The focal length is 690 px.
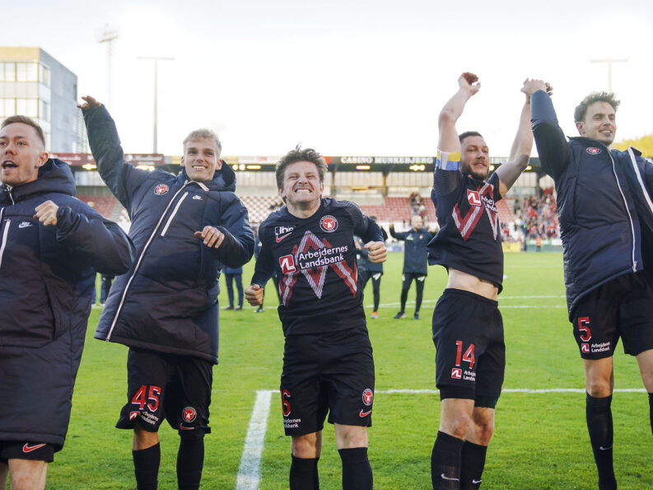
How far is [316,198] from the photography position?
12.8ft

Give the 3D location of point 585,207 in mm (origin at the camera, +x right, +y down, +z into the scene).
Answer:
(1572, -224, 4208)

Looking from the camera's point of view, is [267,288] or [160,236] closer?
[160,236]

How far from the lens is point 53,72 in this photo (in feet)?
201

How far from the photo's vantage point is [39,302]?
2968 mm

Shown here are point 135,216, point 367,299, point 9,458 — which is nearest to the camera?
point 9,458

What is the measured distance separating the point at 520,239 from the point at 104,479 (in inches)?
1902

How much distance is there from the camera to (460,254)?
394 cm

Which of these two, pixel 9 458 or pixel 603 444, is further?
pixel 603 444

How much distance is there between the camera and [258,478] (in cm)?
473

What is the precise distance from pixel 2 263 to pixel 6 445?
77 cm

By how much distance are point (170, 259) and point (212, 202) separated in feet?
1.51

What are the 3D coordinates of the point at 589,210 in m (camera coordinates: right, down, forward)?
(1.59, -0.21, 4.20)

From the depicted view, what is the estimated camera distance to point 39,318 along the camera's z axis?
295 centimetres

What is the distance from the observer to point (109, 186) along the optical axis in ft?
14.9

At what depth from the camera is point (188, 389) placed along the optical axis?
4.04 metres

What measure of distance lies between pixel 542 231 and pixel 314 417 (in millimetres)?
52652

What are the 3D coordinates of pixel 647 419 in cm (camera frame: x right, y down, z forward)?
(290, 158, 625)

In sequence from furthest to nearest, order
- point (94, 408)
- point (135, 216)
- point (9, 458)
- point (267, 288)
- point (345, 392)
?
point (267, 288) > point (94, 408) > point (135, 216) > point (345, 392) > point (9, 458)

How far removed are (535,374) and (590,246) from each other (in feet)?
15.2

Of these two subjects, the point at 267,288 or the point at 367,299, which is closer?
the point at 367,299

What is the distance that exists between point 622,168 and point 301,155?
2.00 meters

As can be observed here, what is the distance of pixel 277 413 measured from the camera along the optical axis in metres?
6.48
